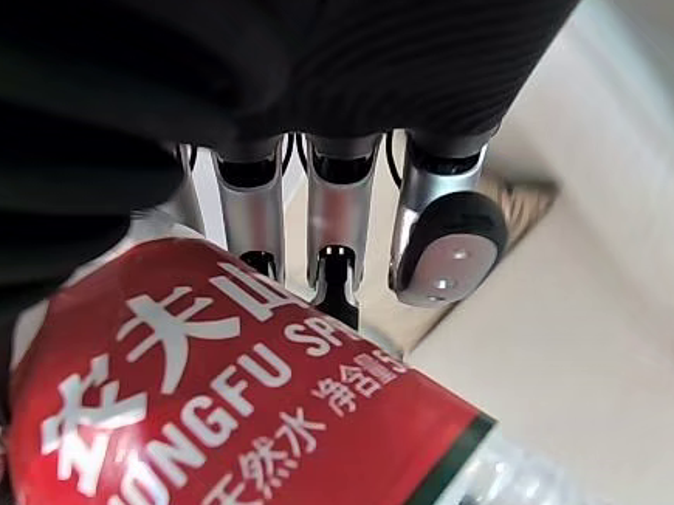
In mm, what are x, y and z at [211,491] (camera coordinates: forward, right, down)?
(58, -16, 31)

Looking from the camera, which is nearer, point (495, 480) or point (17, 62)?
point (17, 62)

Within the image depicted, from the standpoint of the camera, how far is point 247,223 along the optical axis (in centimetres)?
13.4

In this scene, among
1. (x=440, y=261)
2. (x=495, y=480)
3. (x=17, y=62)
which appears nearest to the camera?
(x=17, y=62)

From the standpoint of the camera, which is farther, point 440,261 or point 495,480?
point 440,261

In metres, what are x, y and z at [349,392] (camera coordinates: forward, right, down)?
(0.068, 0.002, 0.021)

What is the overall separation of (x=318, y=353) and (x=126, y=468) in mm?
32

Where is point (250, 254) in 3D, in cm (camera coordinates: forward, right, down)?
(14.4, -2.7, 0.1)

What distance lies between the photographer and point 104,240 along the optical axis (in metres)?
0.062

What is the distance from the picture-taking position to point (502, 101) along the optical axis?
0.080 meters

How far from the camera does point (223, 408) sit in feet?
0.210

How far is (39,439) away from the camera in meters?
0.066

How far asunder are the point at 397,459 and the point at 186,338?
36 mm

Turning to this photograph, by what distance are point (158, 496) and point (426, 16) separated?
69 millimetres

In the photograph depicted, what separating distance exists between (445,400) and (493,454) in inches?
0.39

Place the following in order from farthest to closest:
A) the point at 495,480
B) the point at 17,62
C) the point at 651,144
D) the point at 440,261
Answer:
the point at 651,144 > the point at 440,261 > the point at 495,480 > the point at 17,62

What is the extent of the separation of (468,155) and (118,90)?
77 mm

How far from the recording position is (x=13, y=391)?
0.071m

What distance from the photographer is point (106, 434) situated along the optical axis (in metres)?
0.063

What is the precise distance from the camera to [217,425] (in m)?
0.062

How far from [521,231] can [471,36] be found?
571 mm

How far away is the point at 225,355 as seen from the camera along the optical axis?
0.070 meters

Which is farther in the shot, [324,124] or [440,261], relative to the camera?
[440,261]
